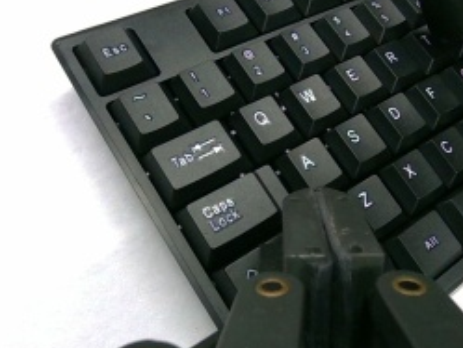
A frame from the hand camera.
The key at 190,164 — how long is it in inches? Answer in JSON. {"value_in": 1.0}
Ignore everything else; how wide is the key at 190,164 in inches? Answer in JSON. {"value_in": 0.7}
How far back from the lens is the keyboard at 277,86 in inches? Answer in JSON. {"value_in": 5.1}
